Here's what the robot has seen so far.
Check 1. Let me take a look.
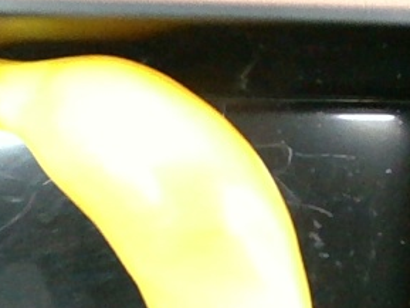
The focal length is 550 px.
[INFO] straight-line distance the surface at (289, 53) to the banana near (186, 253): 6.4 cm
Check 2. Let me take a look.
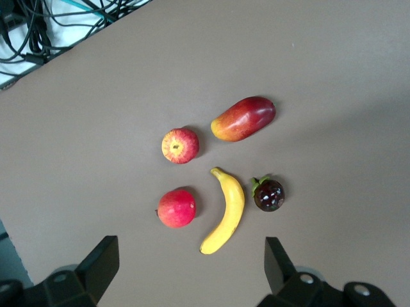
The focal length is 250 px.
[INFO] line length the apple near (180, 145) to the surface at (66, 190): 35.4 cm
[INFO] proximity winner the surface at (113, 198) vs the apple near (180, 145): The apple near (180, 145)
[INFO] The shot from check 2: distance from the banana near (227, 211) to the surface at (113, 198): 28.3 cm
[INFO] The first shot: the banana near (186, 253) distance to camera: 11.5 cm
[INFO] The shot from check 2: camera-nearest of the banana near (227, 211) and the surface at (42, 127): The banana near (227, 211)
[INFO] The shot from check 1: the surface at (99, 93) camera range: 11.8 cm
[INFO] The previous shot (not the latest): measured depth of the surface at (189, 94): 12.3 cm
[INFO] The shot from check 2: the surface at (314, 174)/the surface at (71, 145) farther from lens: The surface at (71, 145)
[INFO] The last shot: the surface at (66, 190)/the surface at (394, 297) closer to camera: The surface at (394, 297)
